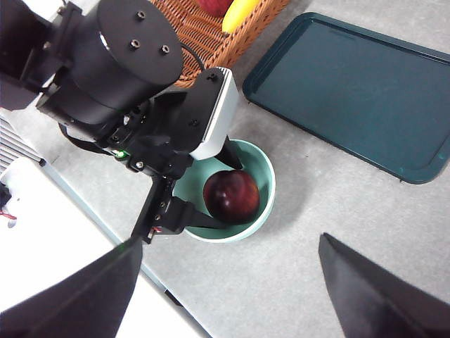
If the jaws kept going straight ahead, would they pass within 3 centimetres of the green bowl at <256, 163>? Answer in JSON.
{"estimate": false}
After a 40 centimetres push forward along its pointing axis, is the end effector still shy of the dark tray at <364, 89>? Answer in JSON.
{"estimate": false}
Tell me whether the jaws would still fall short of the green bowl at <256, 163> once pushed 10 centimetres along their axis. Answer in JSON.
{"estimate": true}
Exercise: find the lateral displacement from the fingertips to the dark tray at <364, 89>. Measure in cm. Answer in JSON. Count right as positive.
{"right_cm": 16.4}
vertical offset, wrist-cam image, gripper line to the dark tray at <364, 89>
Measure in cm. Answer in JSON. Use signs: + is down.
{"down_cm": -2.0}
